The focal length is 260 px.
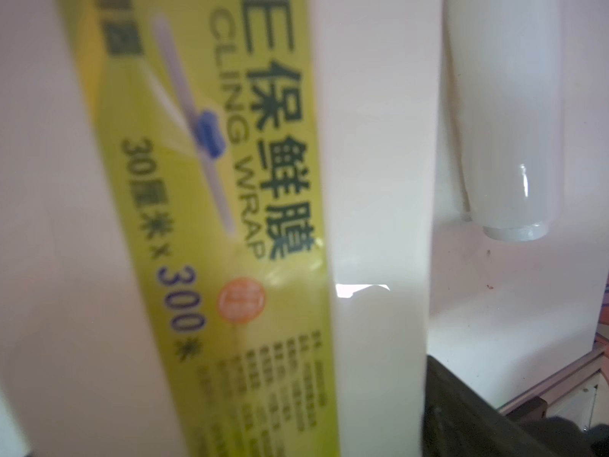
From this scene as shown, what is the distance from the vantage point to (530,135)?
0.560ft

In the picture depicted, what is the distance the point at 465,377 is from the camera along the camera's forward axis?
0.272 metres

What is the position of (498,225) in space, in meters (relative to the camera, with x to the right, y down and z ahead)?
(0.140, -0.002, 0.199)

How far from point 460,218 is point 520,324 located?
0.175m

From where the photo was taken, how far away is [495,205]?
19.5cm

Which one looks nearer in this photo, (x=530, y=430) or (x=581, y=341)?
(x=530, y=430)

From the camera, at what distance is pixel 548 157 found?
6.89 inches

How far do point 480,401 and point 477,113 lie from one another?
0.173m

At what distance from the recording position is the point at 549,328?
347mm

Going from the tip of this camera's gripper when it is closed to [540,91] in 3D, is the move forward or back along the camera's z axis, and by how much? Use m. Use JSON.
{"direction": "forward", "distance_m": 0.068}

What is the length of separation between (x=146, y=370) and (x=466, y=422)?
0.279 feet

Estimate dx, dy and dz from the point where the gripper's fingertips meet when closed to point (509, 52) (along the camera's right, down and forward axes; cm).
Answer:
(12.9, -14.7, 6.4)

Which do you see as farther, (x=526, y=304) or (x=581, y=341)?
(x=581, y=341)

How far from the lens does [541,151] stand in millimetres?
173

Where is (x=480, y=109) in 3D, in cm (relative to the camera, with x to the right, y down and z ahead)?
(11.7, -7.4, 17.9)

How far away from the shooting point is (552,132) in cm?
17.2

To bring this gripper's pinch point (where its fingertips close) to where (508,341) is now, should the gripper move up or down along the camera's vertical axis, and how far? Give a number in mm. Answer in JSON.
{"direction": "down", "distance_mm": 66}

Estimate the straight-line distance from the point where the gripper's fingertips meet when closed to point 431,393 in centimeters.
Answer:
4.8

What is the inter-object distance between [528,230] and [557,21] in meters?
0.119

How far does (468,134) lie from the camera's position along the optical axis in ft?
0.632

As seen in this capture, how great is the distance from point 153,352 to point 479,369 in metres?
0.325

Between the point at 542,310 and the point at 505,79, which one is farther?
the point at 542,310

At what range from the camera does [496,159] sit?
0.183 m

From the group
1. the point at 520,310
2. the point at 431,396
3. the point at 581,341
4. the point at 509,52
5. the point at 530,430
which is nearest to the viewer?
the point at 431,396

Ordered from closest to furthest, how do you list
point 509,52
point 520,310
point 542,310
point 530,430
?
point 509,52, point 530,430, point 520,310, point 542,310

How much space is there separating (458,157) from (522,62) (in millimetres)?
64

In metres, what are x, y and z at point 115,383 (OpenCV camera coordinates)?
(-0.049, 0.038, 0.063)
